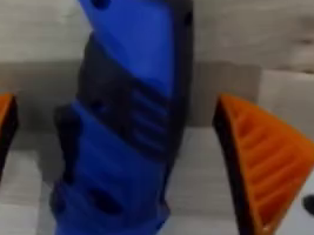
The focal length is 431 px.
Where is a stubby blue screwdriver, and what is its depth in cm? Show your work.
Pixel: (122, 126)
Opposite edges: (58, 131), (179, 151)
Size in the image = sqrt((179 - 58)**2 + (151 - 131)**2) = 123 px
Physical size ~ 5.3 cm
Depth = focal length * physical size / size in the image = 431 * 5.3 / 123 = 18.6 cm
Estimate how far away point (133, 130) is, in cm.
17.4
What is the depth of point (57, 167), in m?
0.23
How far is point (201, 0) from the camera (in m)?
0.19
